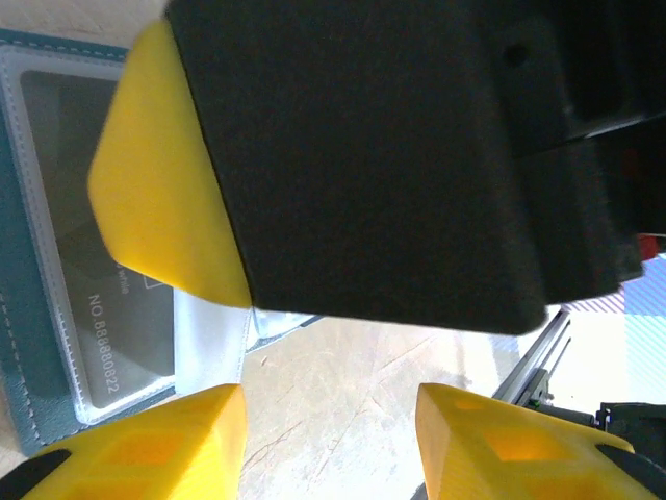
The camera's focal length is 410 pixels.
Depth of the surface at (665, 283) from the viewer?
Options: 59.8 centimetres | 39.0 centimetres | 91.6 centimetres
59.8 centimetres
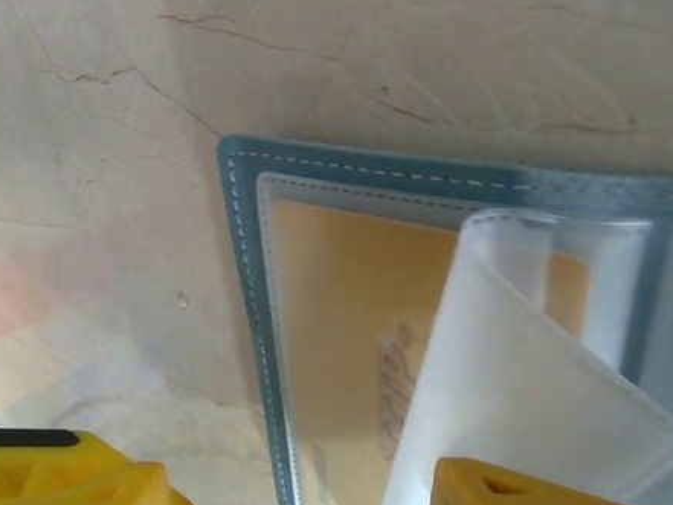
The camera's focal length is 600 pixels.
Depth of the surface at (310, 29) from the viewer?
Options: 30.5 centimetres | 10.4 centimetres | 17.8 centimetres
10.4 centimetres
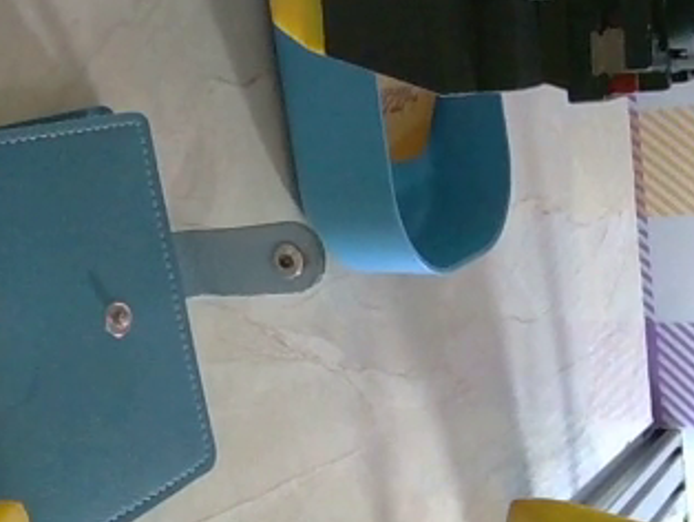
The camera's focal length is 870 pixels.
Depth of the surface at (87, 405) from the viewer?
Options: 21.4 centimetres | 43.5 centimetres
21.4 centimetres
